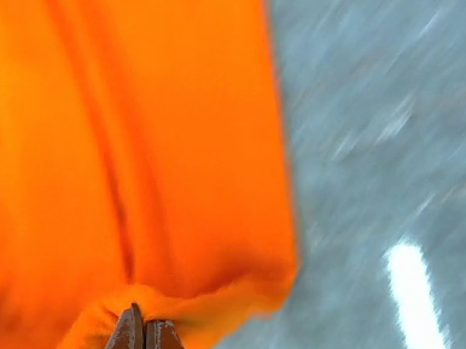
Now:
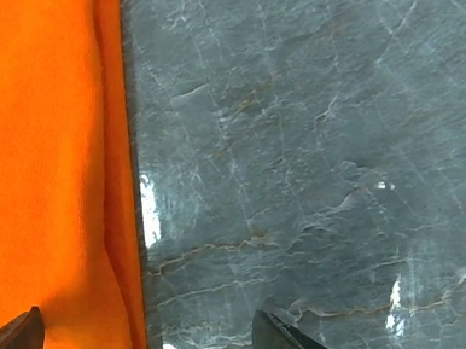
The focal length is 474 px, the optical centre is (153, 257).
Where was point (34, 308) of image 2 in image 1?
moved
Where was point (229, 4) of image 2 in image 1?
out of view
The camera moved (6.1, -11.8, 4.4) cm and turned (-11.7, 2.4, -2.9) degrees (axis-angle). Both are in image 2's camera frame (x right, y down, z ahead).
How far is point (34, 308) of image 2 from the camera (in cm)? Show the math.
In image 1: it moved, so can't triangulate
Depth by eye: about 14.7 cm
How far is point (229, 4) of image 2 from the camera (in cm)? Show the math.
In image 1: out of view, so can't triangulate
Depth by eye: about 13.6 cm
